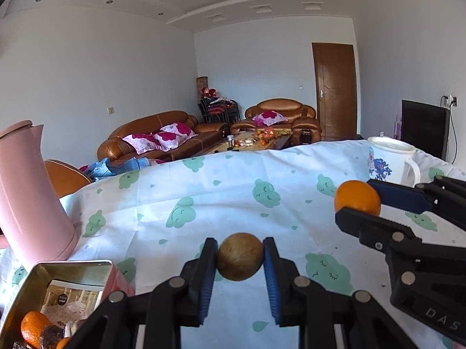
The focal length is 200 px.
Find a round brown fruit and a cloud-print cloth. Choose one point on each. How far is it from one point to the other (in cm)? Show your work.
Round brown fruit: at (240, 257), depth ~ 10.0 cm
Cloud-print cloth: at (212, 197), depth ~ 33.7 cm
Difference in the image plane ~ 5.1 cm
Depth difference = 33.7 - 10.0 = 23.7 cm
Total distance = sqrt(difference in the image plane**2 + depth difference**2) = sqrt(5.1**2 + 23.7**2) = 24.2 cm
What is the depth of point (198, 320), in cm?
6.5
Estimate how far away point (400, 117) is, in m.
1.490
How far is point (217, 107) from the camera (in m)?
3.731
